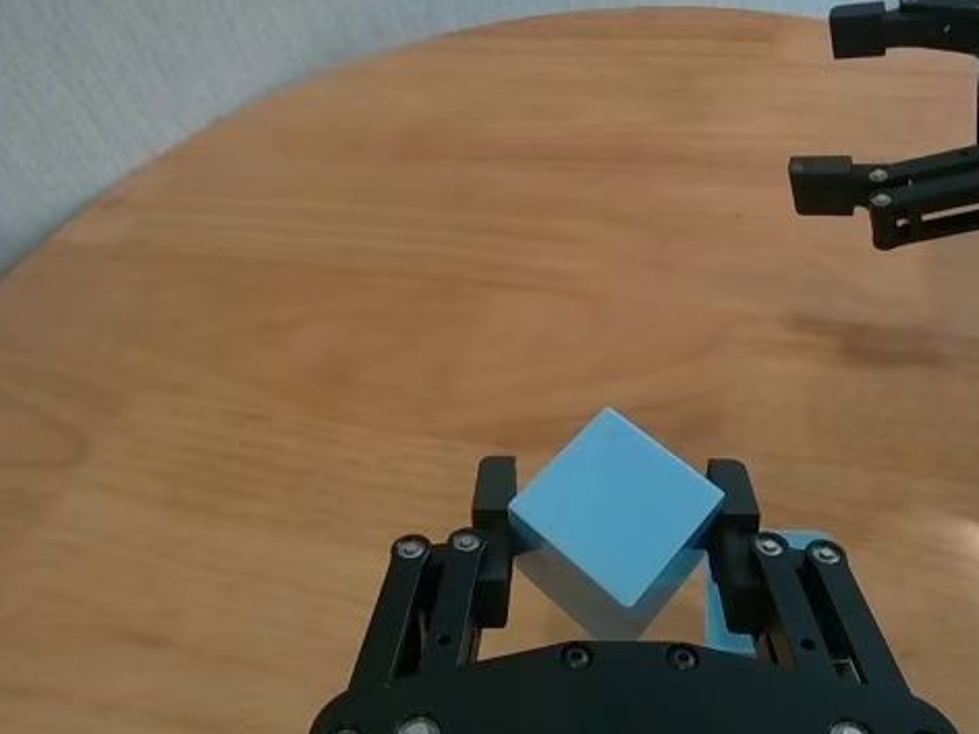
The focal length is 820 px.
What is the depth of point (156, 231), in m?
0.409
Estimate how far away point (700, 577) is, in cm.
25.5
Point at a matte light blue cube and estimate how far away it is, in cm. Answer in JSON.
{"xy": [608, 521], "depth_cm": 15.6}
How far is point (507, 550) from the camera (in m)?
0.153
